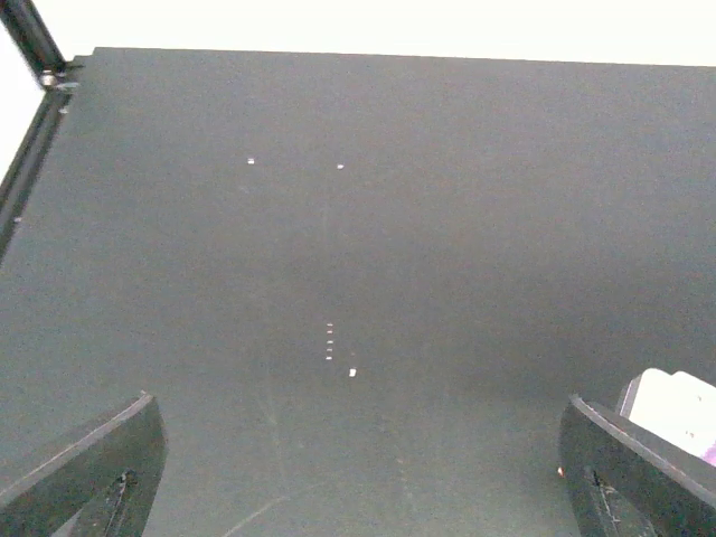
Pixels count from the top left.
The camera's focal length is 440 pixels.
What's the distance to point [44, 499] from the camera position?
6.1 cm

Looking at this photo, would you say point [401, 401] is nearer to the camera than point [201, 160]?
yes

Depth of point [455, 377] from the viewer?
32.4 cm

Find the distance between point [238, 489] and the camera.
27.7 cm

